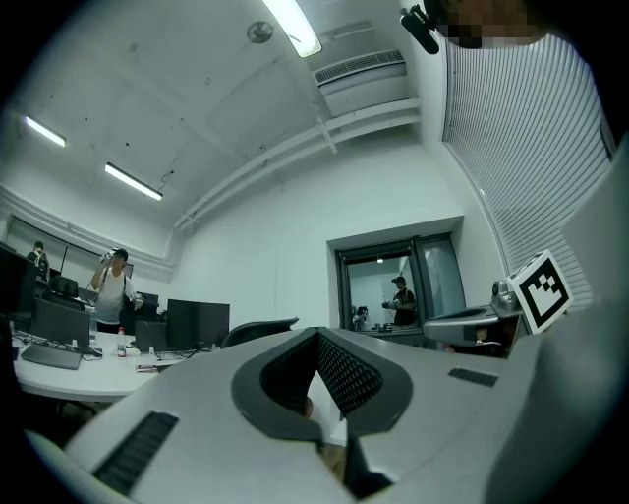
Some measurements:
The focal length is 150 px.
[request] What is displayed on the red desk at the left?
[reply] The desk is white, not red; it holds monitors and a laptop.
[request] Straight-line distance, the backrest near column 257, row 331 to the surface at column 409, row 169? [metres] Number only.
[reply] 1.71
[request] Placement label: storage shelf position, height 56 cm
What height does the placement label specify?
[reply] The placement label specifies a height of 56 cm.
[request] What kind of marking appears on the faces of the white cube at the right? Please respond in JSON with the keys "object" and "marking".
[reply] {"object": "white cube", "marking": "black and white square fiducial pattern"}
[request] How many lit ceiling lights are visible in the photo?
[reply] There are three lit ceiling lights visible.
